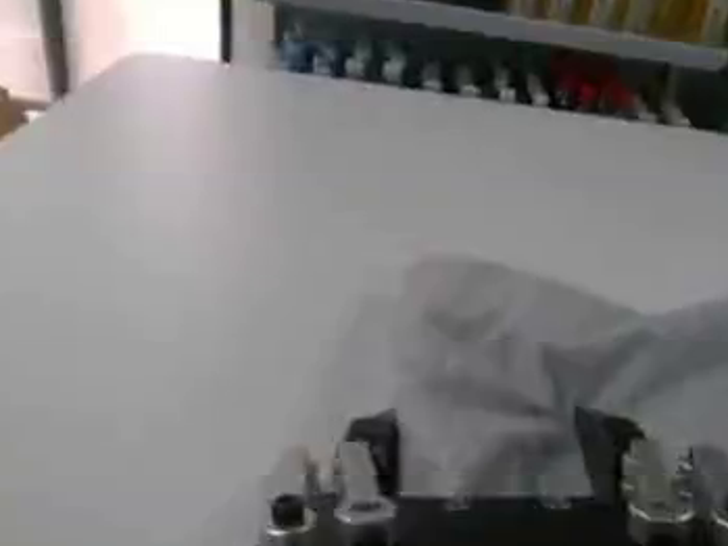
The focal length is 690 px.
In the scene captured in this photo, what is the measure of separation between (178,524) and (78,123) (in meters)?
0.31

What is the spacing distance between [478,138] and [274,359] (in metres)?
0.28

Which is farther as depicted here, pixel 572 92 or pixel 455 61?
pixel 455 61

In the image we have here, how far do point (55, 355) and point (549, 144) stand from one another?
0.35m

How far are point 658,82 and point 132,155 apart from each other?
1333 mm

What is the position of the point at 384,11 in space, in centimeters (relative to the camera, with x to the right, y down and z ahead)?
(4.1, -47.1, 123.7)

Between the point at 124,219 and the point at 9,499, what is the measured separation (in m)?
0.16

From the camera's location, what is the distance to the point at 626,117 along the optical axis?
1.28 m

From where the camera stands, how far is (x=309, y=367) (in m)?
0.26

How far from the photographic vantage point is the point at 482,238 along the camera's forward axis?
0.35m

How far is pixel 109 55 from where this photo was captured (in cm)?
199.5

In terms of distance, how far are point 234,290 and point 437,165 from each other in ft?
0.60

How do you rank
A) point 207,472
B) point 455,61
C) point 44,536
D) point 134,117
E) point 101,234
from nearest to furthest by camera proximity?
point 44,536 → point 207,472 → point 101,234 → point 134,117 → point 455,61

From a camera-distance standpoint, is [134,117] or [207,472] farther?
[134,117]

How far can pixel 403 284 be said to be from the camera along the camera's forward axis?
308 millimetres

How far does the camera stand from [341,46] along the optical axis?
4.759 feet

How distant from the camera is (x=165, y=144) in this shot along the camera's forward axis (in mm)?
420

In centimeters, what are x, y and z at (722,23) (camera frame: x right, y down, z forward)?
(66.6, -46.4, 119.6)

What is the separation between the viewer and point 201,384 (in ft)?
0.81

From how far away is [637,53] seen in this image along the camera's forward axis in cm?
122.3

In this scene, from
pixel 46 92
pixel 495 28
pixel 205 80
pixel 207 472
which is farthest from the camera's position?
pixel 46 92

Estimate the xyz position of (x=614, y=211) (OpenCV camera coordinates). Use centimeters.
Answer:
(15.1, -3.7, 39.8)

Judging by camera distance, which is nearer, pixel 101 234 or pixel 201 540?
pixel 201 540
